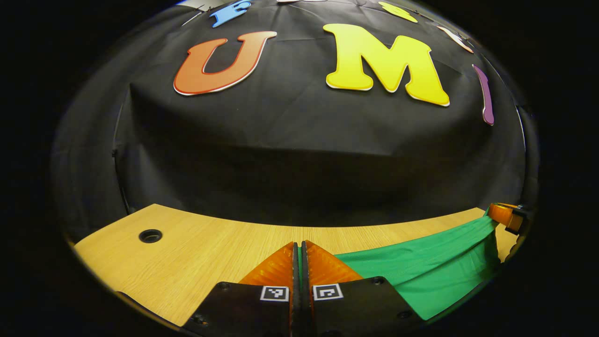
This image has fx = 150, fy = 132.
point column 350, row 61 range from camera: 23.2 cm.
